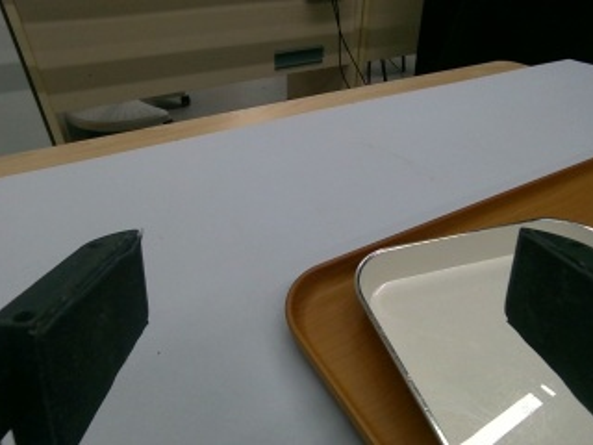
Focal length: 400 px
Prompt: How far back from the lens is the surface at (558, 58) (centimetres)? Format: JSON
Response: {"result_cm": 106.4}

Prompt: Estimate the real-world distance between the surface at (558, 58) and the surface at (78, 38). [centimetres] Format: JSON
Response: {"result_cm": 131.6}

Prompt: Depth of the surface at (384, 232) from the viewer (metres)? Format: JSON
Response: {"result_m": 0.261}

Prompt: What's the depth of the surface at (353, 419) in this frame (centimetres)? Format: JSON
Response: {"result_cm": 15.2}

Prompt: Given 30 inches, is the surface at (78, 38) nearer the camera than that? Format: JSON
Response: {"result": false}

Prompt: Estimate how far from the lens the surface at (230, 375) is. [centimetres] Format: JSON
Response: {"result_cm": 17.7}

